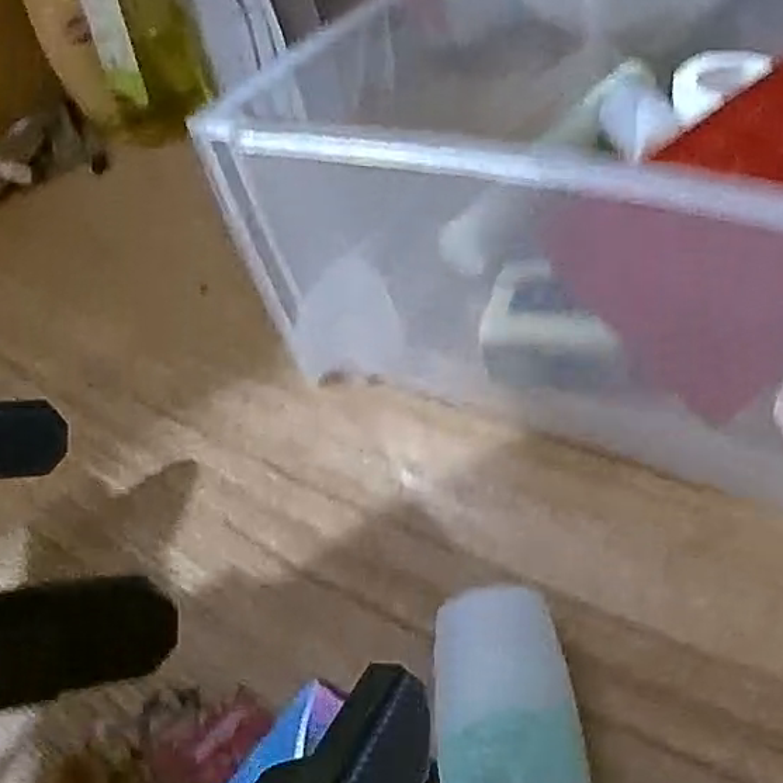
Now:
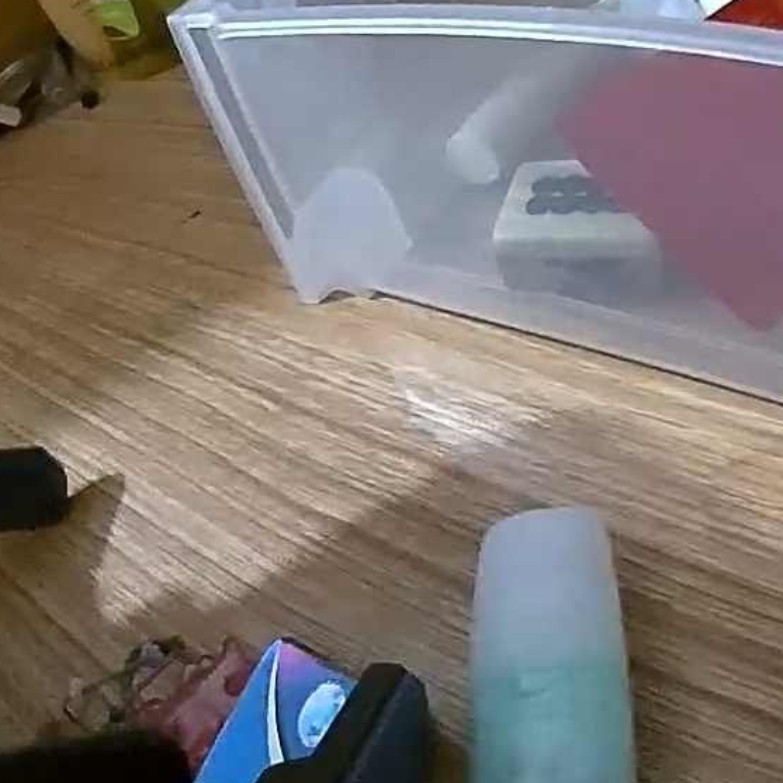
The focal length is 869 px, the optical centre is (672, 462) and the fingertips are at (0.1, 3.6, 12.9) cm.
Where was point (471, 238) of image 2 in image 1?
[460, 330]
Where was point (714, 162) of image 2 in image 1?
[675, 286]
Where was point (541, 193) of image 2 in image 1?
[522, 295]
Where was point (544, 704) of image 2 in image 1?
[520, 752]
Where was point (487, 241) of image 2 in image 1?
[473, 336]
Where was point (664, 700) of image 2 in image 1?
[627, 749]
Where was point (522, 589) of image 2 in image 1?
[485, 658]
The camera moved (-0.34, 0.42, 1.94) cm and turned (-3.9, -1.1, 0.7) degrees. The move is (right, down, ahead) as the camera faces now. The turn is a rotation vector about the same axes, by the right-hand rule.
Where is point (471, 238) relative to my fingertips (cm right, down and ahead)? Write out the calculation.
In image 1: (460, 330)
Lens distortion: too large to triangulate
Depth by eye ~ 15.4 cm
Right of the camera ~ -3.7 cm
Down from the camera ~ -4.1 cm
From the fingertips = (right, down, depth) - fingertips = (-3.7, -4.1, 15.4) - (0.1, 3.6, 12.9) = (-3.8, -7.7, 2.5) cm
Between the fingers? no
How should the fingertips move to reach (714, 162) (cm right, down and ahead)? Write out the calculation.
In image 1: (675, 286)
Lens distortion: too large to triangulate
Depth by eye ~ 11.6 cm
Right of the camera ~ 0.6 cm
Down from the camera ~ -4.2 cm
From the fingertips = (right, down, depth) - fingertips = (0.6, -4.2, 11.6) - (0.1, 3.6, 12.9) = (0.5, -7.8, -1.3) cm
Between the fingers? no
